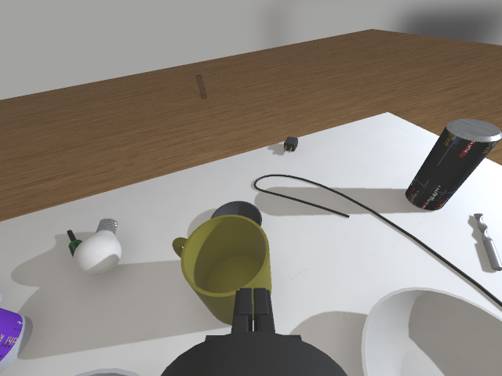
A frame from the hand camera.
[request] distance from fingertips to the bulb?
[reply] 25.3 centimeters
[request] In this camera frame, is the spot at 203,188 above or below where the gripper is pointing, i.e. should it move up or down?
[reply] Up
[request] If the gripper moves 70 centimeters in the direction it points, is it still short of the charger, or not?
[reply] No
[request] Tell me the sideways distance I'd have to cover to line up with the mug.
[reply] Left: 3.9 centimeters
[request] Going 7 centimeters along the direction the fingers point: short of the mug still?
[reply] Yes
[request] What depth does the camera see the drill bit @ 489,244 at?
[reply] 27.5 centimeters
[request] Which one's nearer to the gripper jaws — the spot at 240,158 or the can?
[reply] The can
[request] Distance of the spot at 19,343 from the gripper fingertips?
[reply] 31.6 centimeters
